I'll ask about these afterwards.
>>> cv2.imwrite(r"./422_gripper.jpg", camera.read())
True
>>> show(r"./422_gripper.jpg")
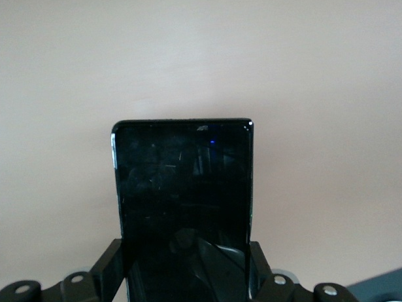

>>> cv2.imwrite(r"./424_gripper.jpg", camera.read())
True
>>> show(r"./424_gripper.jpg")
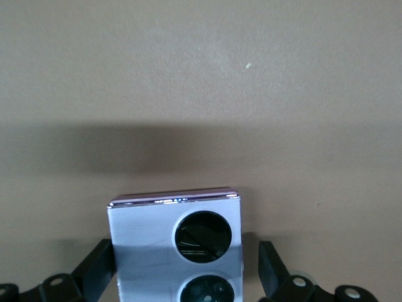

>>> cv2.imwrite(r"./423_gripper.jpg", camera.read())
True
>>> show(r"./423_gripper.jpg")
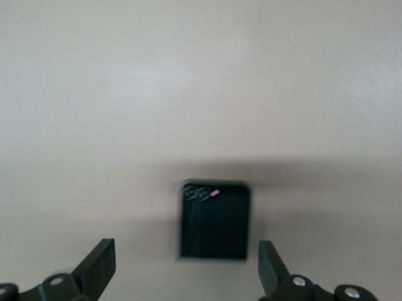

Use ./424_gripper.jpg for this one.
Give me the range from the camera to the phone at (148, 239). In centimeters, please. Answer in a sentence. The phone at (148, 239) sits 13.7 cm from the camera.
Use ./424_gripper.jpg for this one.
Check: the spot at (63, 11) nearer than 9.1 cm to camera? No
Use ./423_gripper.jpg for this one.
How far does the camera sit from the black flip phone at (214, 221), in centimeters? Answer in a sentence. From where the picture was taken, the black flip phone at (214, 221) is about 25.5 cm away.
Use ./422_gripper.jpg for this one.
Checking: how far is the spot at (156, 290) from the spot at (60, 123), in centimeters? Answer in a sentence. The vector from the spot at (156, 290) to the spot at (60, 123) has a length of 25.7 cm.
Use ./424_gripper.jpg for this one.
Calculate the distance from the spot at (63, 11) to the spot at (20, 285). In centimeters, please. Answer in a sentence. The segment joining the spot at (63, 11) and the spot at (20, 285) has a length of 16.2 cm.
